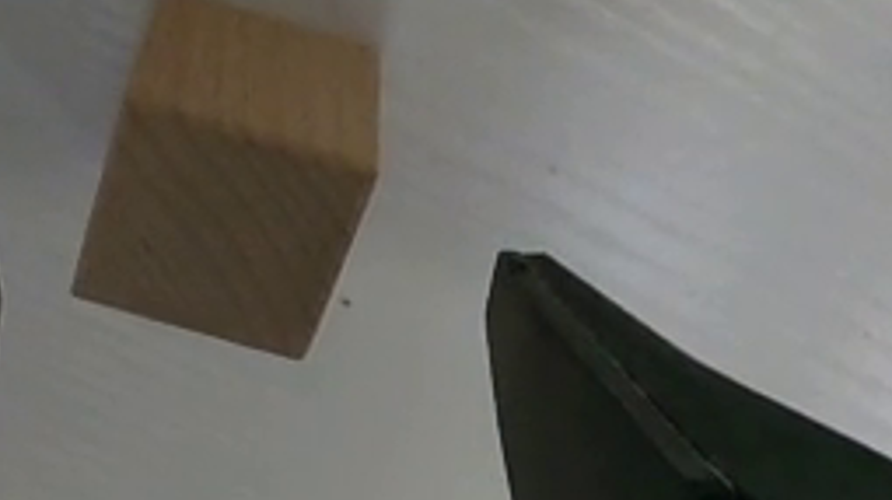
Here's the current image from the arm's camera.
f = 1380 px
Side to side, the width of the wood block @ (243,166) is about 1 inch.
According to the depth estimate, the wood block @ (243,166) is 6 inches from the camera.
